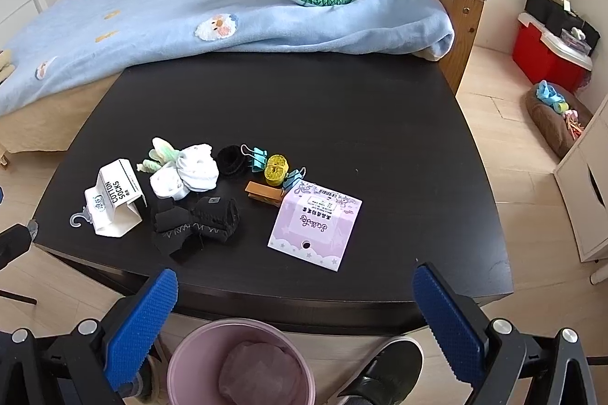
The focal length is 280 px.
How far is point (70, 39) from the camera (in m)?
0.63
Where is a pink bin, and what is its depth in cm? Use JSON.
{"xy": [242, 382], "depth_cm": 44.3}
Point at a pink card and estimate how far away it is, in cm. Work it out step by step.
Position in the image: (315, 224)
Opposite edges: (278, 211), (350, 236)
Size in the image = √((350 - 278)² + (236 - 211)²) = 76 px
Real size ≈ 6.4 cm
Distance from the camera = focal length · real size / size in the image = 280 · 6.4 / 76 = 23.6 cm
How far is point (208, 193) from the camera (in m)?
0.28
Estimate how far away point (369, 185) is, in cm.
27.2
